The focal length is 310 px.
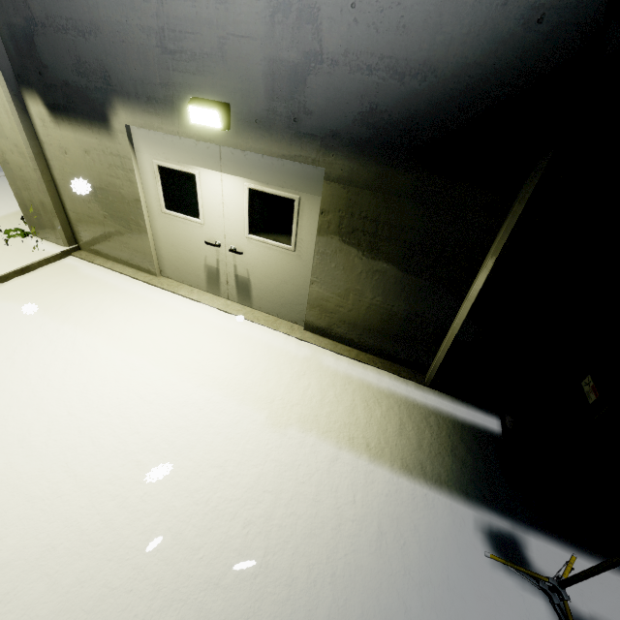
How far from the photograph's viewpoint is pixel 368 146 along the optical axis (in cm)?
331

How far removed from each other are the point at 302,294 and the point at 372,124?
246 cm

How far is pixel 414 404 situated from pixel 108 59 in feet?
19.5

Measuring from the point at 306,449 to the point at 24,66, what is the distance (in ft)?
21.5

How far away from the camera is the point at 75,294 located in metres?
5.20

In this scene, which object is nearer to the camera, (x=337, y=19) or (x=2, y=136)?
(x=337, y=19)

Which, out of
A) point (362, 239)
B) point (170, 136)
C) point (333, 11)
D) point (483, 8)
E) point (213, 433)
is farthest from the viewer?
point (170, 136)

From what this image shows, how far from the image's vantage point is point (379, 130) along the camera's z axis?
3189 mm

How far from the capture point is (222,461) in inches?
130

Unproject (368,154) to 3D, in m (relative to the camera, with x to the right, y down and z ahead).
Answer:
(0.63, -1.68, 3.35)

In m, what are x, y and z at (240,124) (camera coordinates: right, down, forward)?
(-0.83, -2.22, 3.70)

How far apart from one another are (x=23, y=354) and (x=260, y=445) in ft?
11.2

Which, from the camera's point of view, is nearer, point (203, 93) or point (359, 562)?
point (359, 562)

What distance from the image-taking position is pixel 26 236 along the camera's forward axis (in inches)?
246

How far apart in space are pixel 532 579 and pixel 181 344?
470 centimetres

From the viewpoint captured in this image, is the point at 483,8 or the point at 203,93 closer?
the point at 483,8

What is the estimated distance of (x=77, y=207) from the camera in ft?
18.5

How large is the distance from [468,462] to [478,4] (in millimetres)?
4400

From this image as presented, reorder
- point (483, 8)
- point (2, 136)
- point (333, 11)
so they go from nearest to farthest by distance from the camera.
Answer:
point (483, 8) < point (333, 11) < point (2, 136)

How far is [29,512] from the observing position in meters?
2.75

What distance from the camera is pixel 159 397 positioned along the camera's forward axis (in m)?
3.82

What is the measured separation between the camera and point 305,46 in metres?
3.05

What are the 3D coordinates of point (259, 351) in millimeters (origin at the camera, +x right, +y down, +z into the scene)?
(-762, 617, 4645)
